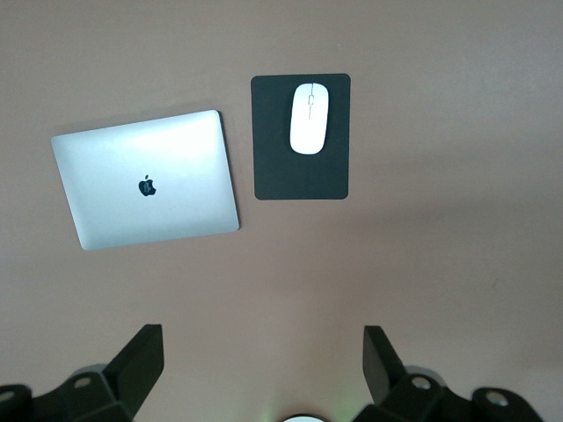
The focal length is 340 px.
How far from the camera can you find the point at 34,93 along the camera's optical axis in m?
0.58

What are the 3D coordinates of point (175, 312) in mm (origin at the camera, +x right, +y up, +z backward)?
(-212, -191, -663)

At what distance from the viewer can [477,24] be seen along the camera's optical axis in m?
0.53

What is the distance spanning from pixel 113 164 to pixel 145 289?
9.51 inches

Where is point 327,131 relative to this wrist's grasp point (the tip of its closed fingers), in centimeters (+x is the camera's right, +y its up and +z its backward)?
(8.3, 20.2, -40.9)

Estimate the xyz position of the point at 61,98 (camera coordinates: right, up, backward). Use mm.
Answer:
(-384, 200, -582)

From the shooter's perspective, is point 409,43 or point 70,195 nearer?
point 409,43

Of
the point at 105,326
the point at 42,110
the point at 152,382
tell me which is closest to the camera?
the point at 152,382

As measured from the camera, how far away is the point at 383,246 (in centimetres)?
61.5

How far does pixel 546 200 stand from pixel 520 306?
0.657ft

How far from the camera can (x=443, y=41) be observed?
0.54 metres

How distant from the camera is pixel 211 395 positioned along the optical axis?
2.302ft

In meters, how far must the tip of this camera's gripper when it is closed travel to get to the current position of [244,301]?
0.50

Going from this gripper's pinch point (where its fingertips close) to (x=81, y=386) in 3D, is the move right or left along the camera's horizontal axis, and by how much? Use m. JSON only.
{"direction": "left", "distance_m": 0.051}

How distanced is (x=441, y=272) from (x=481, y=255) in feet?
0.25

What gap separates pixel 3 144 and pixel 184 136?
1.091 ft

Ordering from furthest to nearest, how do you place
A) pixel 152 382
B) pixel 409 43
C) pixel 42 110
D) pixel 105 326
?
pixel 105 326 → pixel 42 110 → pixel 409 43 → pixel 152 382

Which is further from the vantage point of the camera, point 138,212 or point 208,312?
point 208,312

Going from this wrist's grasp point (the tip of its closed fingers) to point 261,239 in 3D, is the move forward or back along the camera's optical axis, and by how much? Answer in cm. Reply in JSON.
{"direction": "forward", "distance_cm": 45.8}

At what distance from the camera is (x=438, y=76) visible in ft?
1.80

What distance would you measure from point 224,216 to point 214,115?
17.4cm

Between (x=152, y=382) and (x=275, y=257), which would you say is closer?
(x=152, y=382)

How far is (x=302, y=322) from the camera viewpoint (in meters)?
0.66

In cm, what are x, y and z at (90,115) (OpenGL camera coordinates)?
(-33.6, 17.2, -58.6)

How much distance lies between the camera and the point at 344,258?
623 millimetres

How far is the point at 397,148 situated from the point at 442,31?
19.1 centimetres

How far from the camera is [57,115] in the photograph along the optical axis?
23.15 inches
